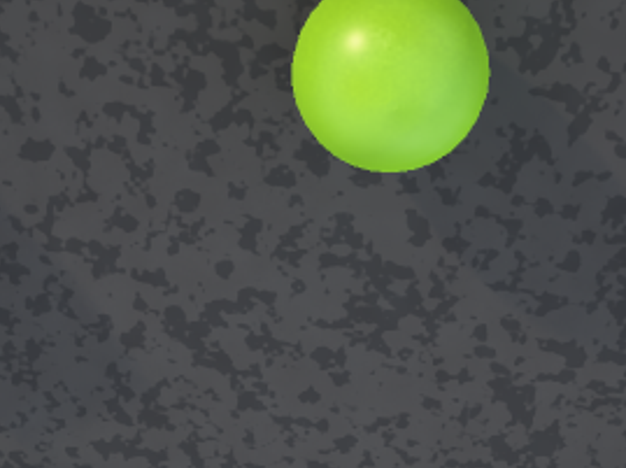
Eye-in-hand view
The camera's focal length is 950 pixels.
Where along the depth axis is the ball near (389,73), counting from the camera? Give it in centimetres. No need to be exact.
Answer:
25 cm
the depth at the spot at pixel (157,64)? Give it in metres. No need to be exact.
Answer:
0.31 m
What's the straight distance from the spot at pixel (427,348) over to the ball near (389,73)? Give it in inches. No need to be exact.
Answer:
5 in
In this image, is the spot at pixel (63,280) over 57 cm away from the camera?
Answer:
No
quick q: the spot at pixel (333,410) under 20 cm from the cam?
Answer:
No
